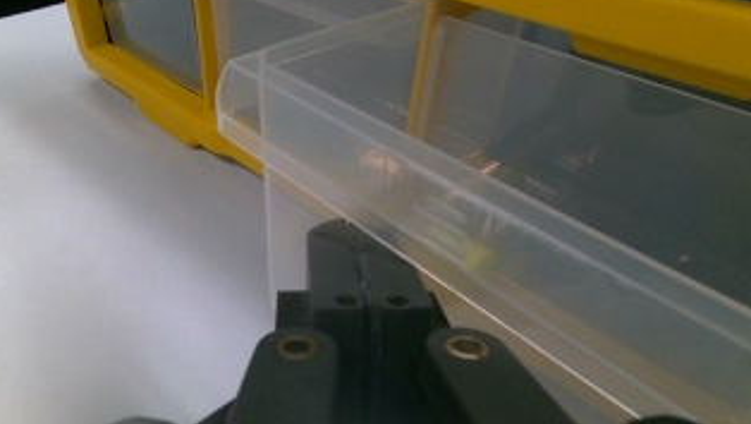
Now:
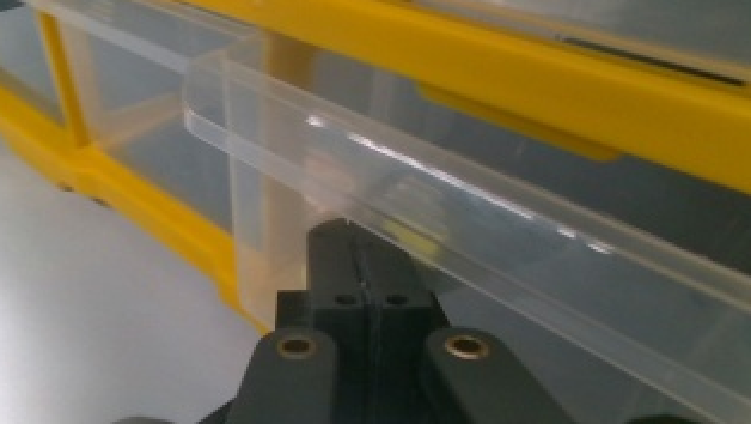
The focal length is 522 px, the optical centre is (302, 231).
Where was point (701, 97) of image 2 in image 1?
out of view
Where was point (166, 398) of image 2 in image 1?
hidden
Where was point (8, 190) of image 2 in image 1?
[142, 146]
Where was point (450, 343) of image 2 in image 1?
on the gripper
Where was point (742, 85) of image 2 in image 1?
out of view
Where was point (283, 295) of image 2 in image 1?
on the gripper
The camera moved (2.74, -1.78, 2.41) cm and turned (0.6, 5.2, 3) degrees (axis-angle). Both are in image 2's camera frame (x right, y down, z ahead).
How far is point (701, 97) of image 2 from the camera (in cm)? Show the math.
In image 1: out of view, so can't triangulate
Estimated depth ≈ 7.2 cm
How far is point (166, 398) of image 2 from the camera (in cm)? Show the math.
In image 1: hidden, so can't triangulate
Estimated depth ≈ 16.5 cm
